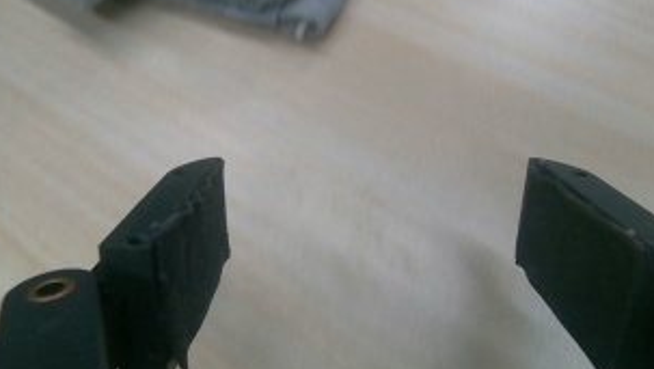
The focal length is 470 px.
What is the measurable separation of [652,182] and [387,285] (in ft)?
0.262

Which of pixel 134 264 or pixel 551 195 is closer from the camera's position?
pixel 134 264

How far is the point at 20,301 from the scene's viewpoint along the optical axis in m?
0.060

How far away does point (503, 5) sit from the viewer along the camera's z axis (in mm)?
160

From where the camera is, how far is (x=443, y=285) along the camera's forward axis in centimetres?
12.3

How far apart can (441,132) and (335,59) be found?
4.4 cm

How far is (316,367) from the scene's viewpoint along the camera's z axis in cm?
11.7

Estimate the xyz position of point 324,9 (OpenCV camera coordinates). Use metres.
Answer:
(-0.001, -0.059, 0.155)

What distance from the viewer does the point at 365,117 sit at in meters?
0.145

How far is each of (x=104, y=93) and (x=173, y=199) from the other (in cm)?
9.8

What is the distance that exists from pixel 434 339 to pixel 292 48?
0.334 feet

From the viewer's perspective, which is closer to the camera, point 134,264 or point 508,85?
point 134,264

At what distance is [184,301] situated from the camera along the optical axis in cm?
7.4

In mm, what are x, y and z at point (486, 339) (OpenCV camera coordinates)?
(39, 38, 116)

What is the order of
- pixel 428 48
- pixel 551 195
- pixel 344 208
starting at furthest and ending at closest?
pixel 428 48
pixel 344 208
pixel 551 195

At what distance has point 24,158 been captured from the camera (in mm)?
147

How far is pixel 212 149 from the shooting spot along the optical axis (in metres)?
0.145

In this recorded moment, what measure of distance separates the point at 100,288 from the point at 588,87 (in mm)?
144

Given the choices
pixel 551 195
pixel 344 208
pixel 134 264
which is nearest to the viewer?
pixel 134 264

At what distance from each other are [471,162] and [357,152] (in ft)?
0.110

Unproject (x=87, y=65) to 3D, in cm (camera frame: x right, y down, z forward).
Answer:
(-8.4, -4.2, 16.1)

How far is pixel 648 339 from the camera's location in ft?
0.226

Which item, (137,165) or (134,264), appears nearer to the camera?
(134,264)
